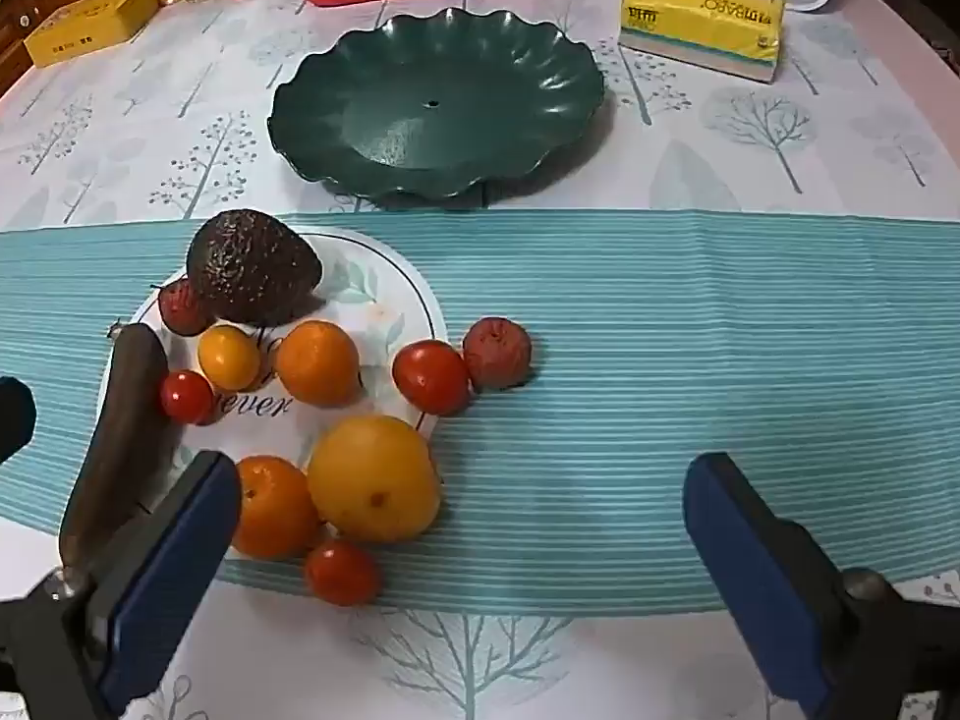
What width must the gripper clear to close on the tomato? about 3.2 centimetres
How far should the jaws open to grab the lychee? about 3.1 centimetres
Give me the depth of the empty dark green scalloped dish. about 42.5 centimetres
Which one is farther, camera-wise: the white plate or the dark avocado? the white plate
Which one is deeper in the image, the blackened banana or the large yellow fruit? the blackened banana
